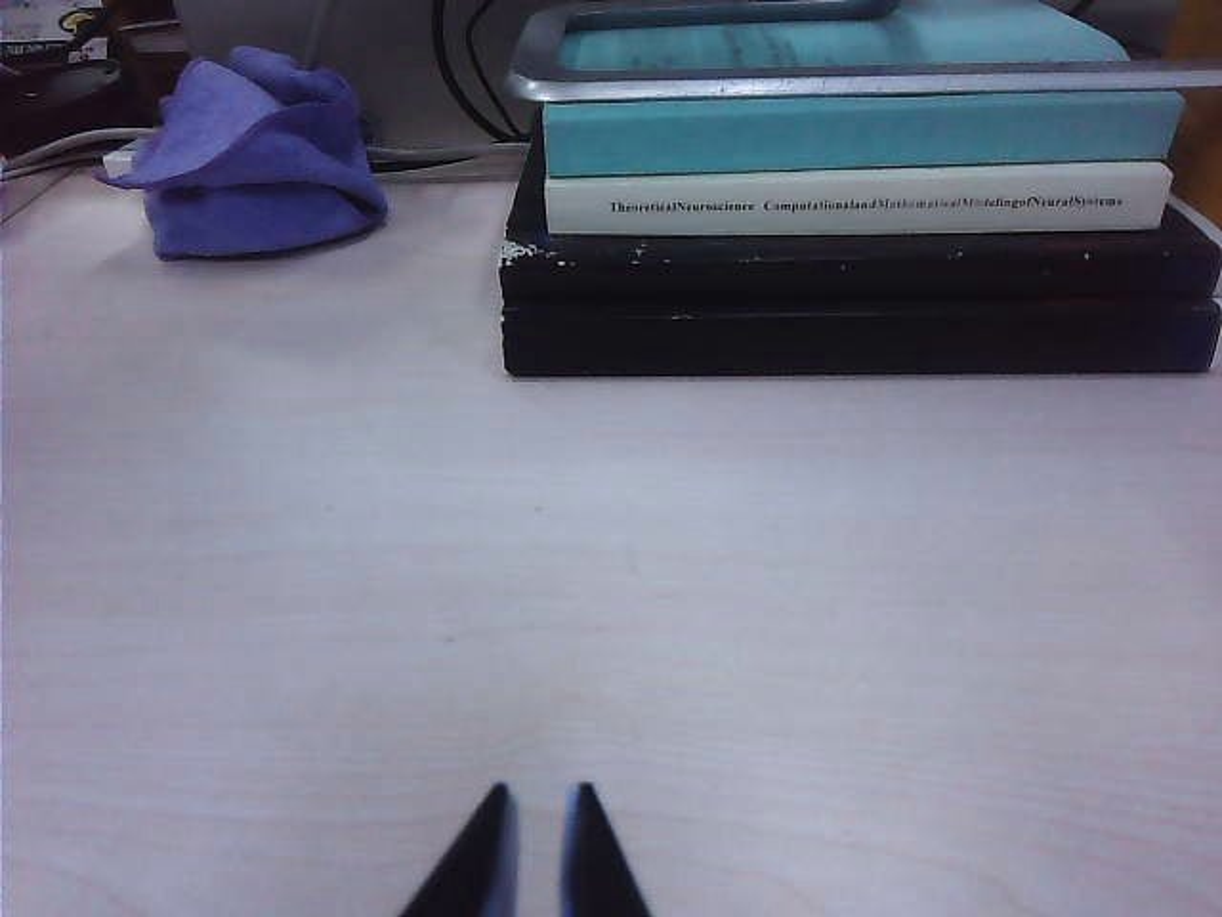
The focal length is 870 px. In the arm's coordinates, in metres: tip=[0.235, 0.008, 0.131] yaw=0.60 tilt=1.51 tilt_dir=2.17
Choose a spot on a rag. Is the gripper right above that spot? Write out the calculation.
Rag: at (258, 151)
Where the gripper would land: below the image
Offset right in the image ≈ -0.184 m
Offset up in the image ≈ 0.390 m
Image right, in the arm's axes = (cos(yaw), sin(yaw)) = (cos(0.60), sin(0.60)) = (0.825, 0.565)
Image up, in the arm's axes = (-sin(yaw), cos(yaw)) = (-0.565, 0.825)
Move = offset right × image right + offset up × image up = -0.184 × (0.825, 0.565) + 0.390 × (-0.565, 0.825) = (-0.372, 0.218) m
New position = tip + move = (0.235, 0.008) + (-0.372, 0.218) = (-0.137, 0.226) m
Length of the move = √((-0.372)² + 0.218²) = 0.431 m
Lined up (within 0.02 m)? 0.431 ≥ 0.02, so no
